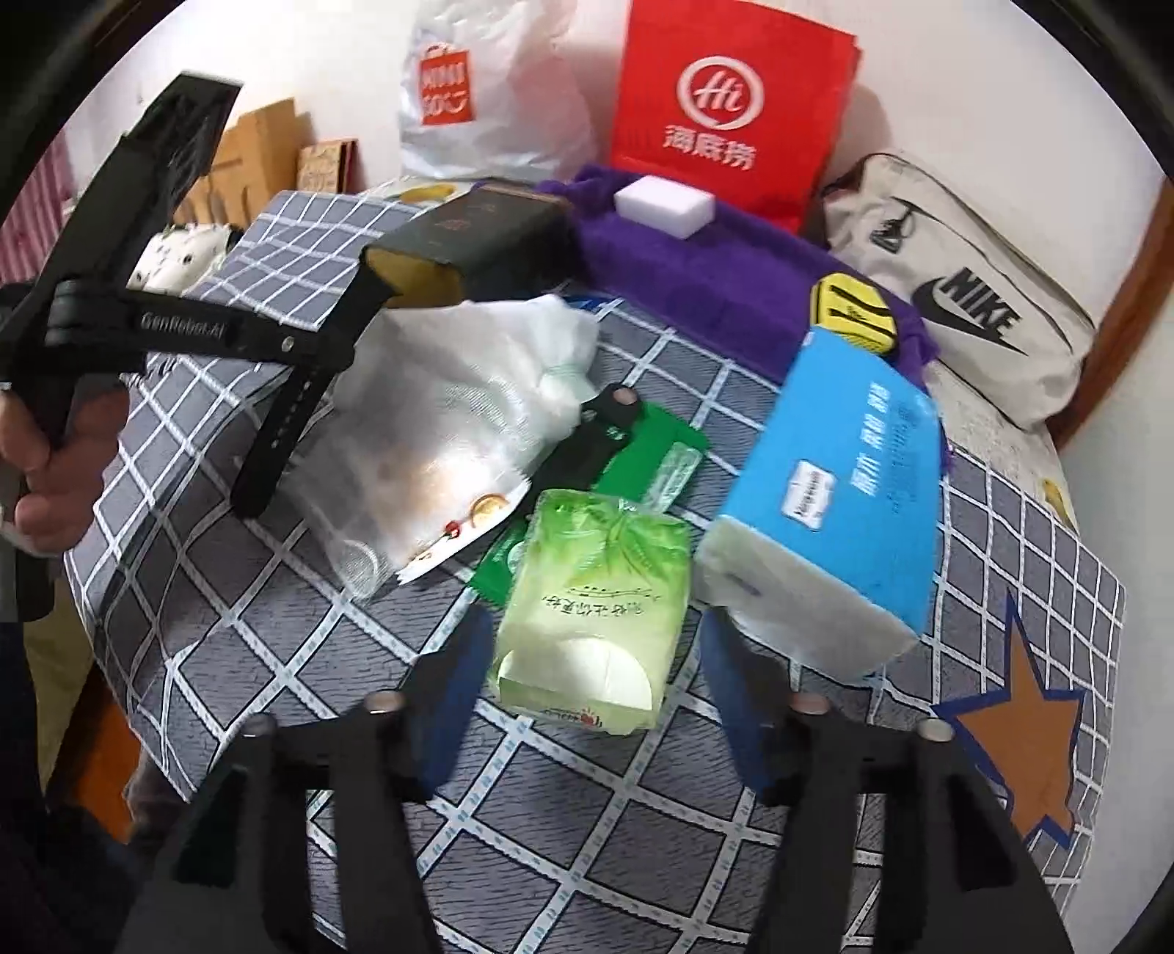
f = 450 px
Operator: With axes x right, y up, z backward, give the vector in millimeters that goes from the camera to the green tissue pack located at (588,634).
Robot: (-2, -40, -131)
